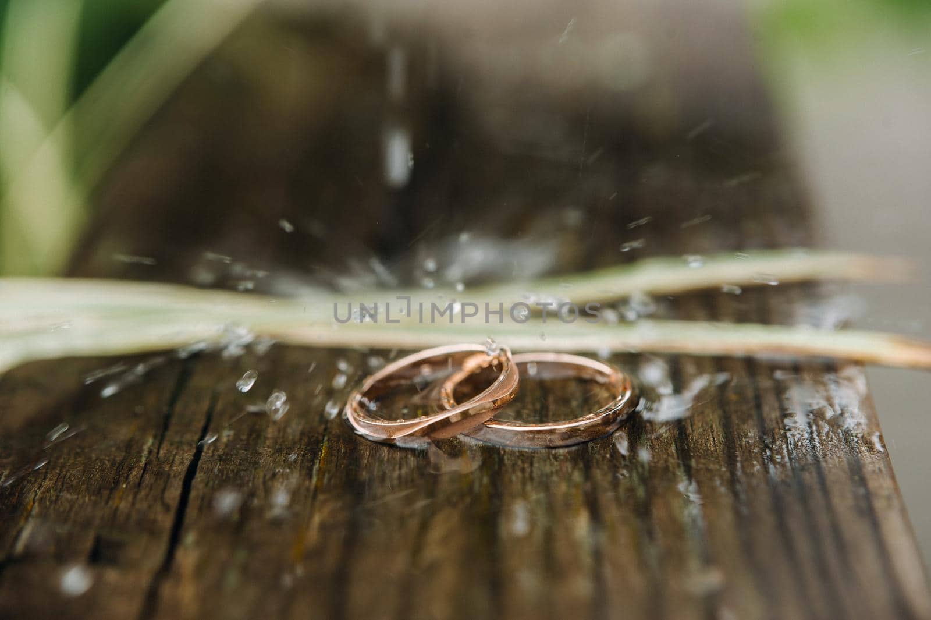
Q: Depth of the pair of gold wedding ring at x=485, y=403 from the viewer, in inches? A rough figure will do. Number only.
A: 5
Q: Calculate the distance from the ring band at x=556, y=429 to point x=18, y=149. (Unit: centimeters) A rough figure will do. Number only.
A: 10
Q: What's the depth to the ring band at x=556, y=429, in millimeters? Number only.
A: 116
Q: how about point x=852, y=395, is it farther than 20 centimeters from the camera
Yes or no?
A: no
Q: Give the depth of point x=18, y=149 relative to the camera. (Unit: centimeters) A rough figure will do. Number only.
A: 17
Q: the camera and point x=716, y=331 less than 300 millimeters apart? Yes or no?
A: yes
